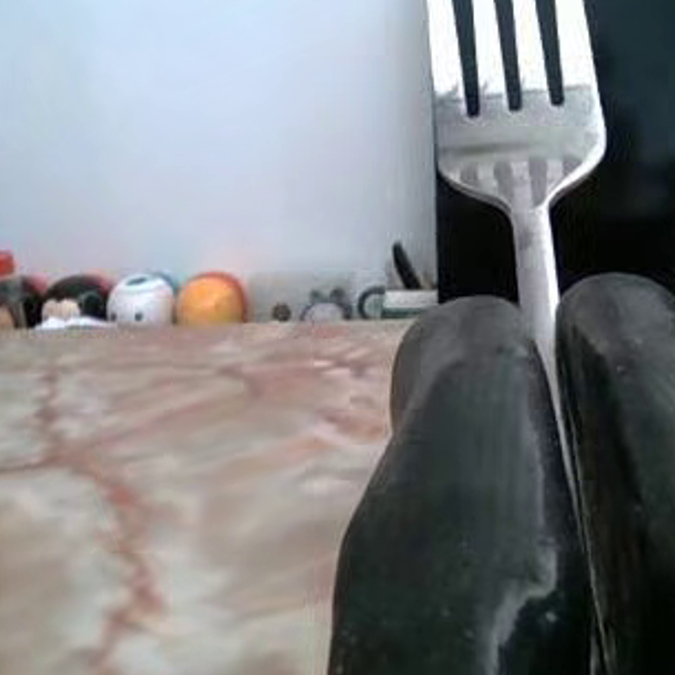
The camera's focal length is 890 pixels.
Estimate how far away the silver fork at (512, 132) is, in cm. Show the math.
Real size ≈ 2.2 cm
Edges: (437, 137), (603, 127)
Size in the image = √((603 − 437)² + (137 − 127)²) = 166 px
Distance from the camera = focal length × real size / size in the image = 890 × 2.2 / 166 = 11.8 cm
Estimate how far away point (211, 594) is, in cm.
38.8
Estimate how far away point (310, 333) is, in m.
0.802
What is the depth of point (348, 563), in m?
0.068
